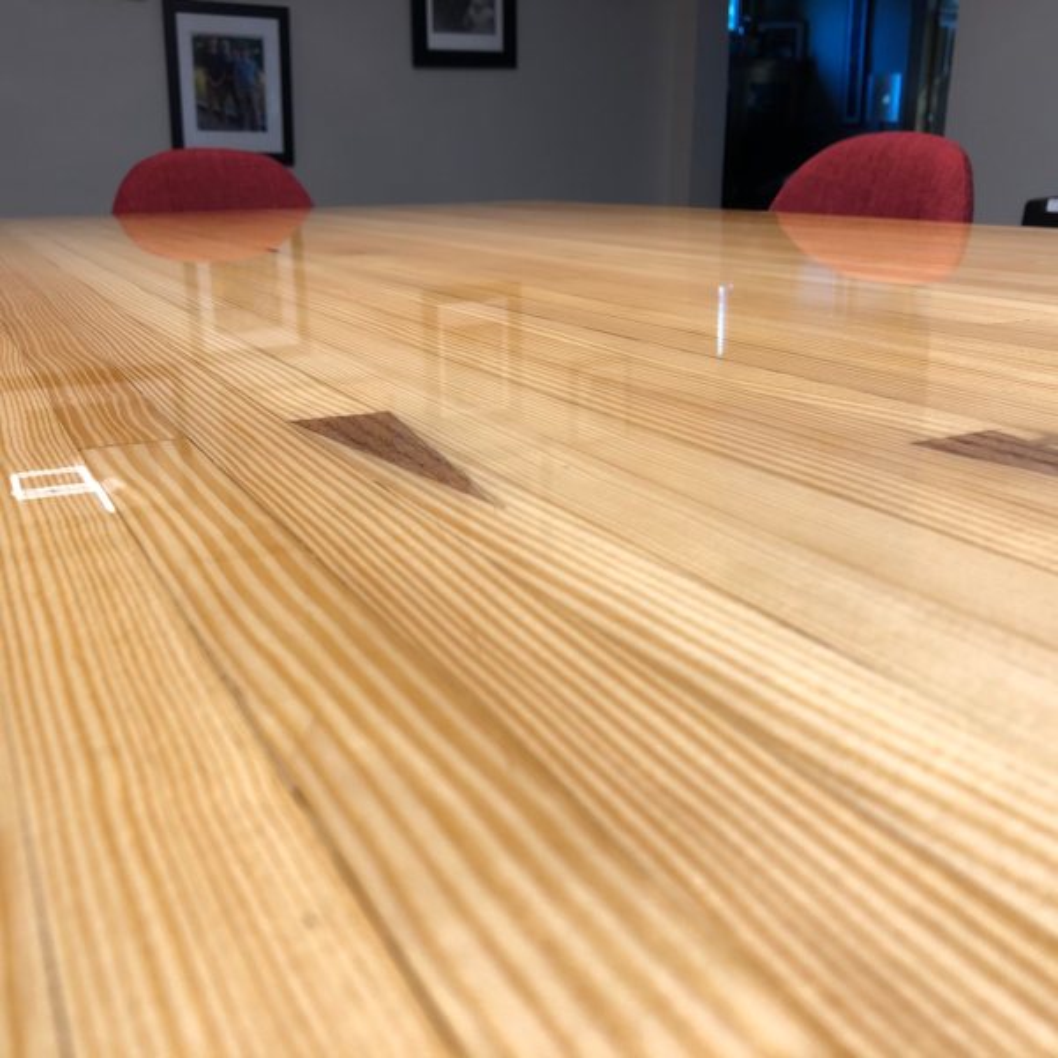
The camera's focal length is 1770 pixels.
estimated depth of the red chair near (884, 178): 402.0 cm.
